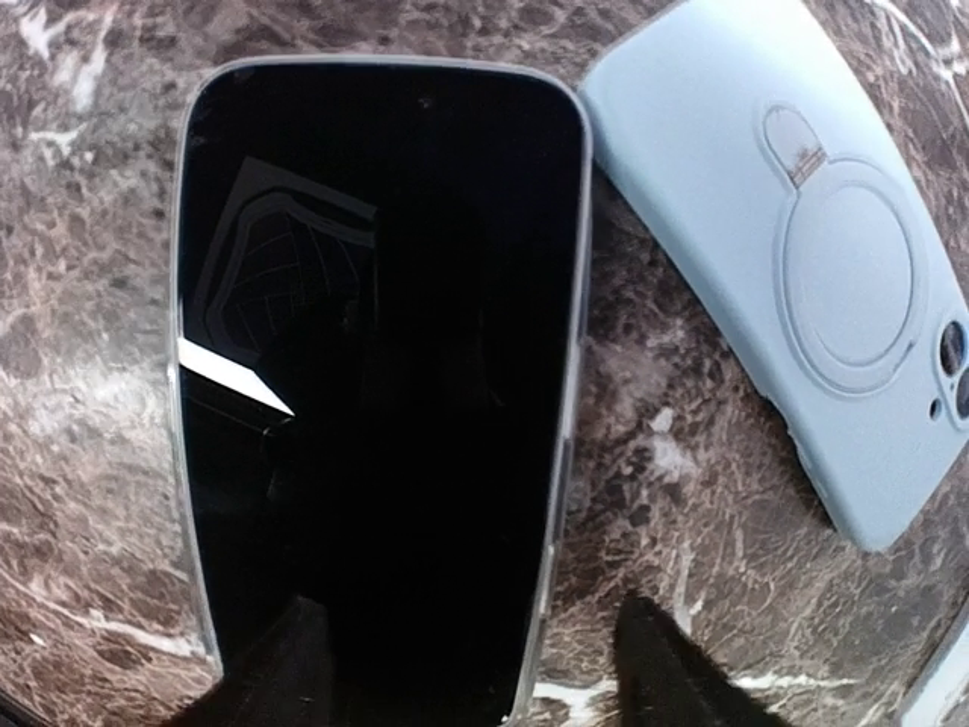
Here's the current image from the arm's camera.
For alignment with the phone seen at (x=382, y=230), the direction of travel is left.
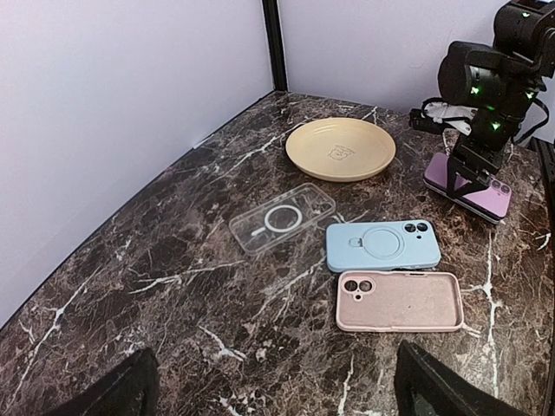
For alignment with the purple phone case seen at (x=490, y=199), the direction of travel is right.
